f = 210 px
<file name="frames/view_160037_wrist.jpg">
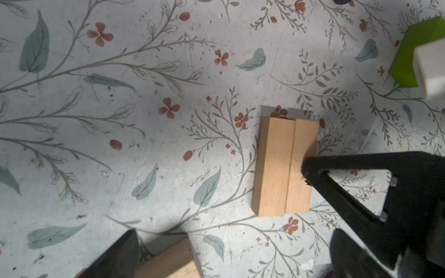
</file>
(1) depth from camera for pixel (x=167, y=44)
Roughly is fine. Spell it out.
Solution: one hundred fifty-five millimetres
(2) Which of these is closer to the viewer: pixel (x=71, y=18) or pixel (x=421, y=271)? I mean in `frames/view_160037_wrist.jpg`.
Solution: pixel (x=421, y=271)
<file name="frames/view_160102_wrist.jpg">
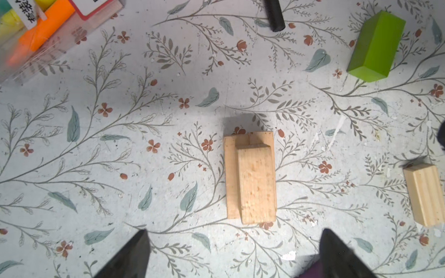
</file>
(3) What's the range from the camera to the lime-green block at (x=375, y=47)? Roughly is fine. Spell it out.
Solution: two hundred eight millimetres
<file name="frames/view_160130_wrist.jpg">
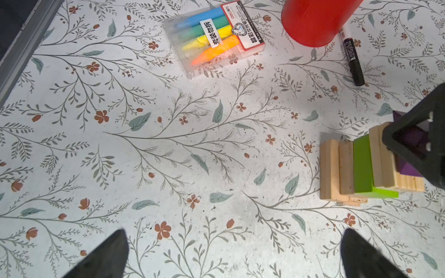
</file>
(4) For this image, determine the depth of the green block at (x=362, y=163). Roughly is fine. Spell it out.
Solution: two hundred thirty-seven millimetres
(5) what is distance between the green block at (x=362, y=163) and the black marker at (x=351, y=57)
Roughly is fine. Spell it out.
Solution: two hundred three millimetres
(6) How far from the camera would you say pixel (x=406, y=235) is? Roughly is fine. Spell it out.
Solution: two hundred ninety-six millimetres
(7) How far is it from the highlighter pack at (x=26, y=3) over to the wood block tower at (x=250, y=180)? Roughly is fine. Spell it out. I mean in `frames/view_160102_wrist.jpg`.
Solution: two hundred sixty-six millimetres
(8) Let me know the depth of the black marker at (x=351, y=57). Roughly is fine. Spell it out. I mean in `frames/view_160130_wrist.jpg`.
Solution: three hundred forty-eight millimetres
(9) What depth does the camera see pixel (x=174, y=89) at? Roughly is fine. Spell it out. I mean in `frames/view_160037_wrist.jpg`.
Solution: one hundred sixty millimetres
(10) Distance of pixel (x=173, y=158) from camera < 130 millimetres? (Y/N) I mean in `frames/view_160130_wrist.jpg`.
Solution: N
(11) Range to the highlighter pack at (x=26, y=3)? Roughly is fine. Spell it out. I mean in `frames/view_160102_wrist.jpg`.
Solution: two hundred ten millimetres
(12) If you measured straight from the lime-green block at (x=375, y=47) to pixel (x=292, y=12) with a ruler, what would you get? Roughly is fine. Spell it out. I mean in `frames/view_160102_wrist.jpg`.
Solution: ninety-five millimetres
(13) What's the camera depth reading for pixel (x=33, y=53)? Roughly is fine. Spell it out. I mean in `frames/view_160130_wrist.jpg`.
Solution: three hundred twenty millimetres
